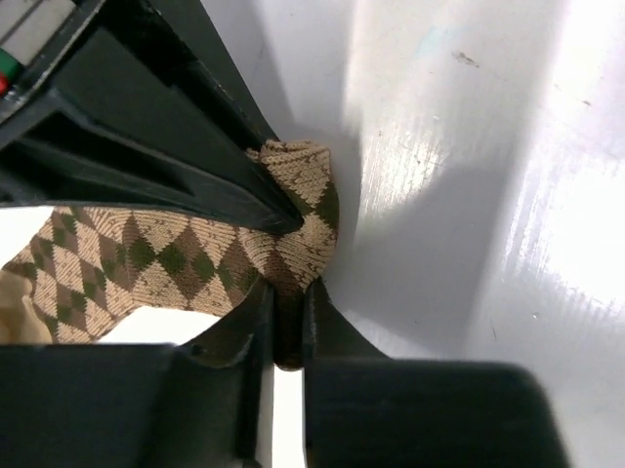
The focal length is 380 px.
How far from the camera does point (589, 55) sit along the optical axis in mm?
98

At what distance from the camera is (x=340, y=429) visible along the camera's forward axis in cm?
3.1

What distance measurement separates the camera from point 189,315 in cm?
19.2

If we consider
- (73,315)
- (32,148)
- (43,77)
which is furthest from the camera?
(73,315)

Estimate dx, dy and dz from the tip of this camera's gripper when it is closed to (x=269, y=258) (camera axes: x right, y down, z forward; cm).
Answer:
(-0.8, -1.0, -1.8)

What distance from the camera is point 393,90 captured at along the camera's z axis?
0.123 metres

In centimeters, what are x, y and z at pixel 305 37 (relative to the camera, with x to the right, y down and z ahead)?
(-0.2, -7.0, 13.3)

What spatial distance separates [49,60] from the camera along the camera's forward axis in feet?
0.220

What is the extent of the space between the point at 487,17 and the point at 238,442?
0.400ft

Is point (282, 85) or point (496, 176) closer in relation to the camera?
point (496, 176)

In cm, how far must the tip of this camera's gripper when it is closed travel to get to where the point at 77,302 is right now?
15.5

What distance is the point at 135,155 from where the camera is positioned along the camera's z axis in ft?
0.323

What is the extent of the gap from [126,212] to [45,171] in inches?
3.14

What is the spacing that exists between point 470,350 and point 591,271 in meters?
0.045

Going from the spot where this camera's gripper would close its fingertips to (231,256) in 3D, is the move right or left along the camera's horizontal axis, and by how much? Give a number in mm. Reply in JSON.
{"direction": "left", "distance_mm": 27}

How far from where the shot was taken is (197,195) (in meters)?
0.110

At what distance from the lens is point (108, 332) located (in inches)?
8.73

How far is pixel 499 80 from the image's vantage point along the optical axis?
4.27 inches

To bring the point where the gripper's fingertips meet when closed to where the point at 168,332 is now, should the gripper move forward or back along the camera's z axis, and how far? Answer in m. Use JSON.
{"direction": "forward", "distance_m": 0.056}

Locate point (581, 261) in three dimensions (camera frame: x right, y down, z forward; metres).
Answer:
(0.078, 0.007, 0.109)

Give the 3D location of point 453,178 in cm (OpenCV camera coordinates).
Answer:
(4.5, -1.8, 12.1)

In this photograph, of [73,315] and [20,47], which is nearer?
[20,47]

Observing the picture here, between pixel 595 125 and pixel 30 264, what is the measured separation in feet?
0.968

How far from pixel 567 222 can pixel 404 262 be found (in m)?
0.050

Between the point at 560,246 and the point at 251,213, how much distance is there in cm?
9.2

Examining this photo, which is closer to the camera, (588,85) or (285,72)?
(588,85)

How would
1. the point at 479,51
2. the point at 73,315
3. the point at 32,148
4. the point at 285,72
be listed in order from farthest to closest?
the point at 73,315 > the point at 285,72 > the point at 479,51 > the point at 32,148
